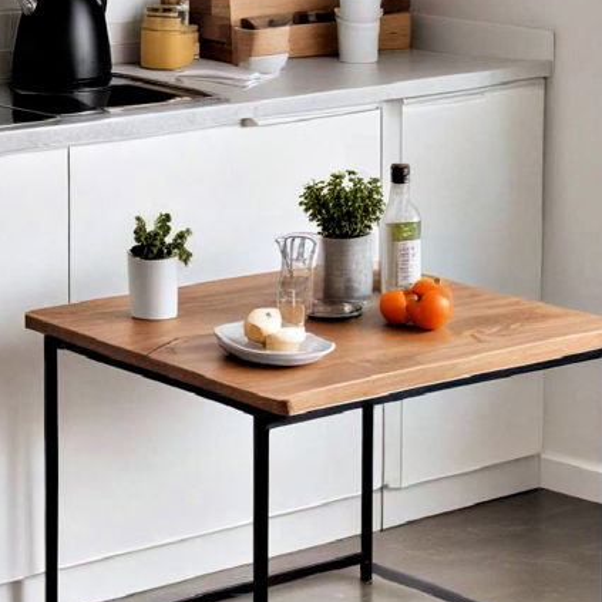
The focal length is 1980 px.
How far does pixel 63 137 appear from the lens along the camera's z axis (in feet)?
13.1

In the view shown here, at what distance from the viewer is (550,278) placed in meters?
5.01

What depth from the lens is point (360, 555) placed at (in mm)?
4433

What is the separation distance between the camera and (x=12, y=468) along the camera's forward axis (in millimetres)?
4077

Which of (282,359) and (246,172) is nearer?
(282,359)

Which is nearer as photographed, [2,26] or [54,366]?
[54,366]

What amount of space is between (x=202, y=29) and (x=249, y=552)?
4.27ft

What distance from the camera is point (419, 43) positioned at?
520cm

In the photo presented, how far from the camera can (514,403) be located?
498 centimetres

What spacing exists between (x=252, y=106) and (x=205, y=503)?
0.88 meters

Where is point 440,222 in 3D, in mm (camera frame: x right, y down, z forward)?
(333, -187, 4727)

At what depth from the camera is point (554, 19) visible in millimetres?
4871

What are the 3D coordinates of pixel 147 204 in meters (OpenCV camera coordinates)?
(-0.32, -0.20, 4.17)

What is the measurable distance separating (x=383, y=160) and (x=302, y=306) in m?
1.12

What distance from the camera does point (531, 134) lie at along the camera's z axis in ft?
16.1

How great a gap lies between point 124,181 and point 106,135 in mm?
108

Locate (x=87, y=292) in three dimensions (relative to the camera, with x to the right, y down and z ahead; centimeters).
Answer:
(-44, -2, 412)

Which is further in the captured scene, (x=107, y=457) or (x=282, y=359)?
(x=107, y=457)

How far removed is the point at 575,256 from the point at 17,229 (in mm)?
1573

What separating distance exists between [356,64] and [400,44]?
271 millimetres

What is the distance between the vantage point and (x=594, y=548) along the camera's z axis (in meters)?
4.65
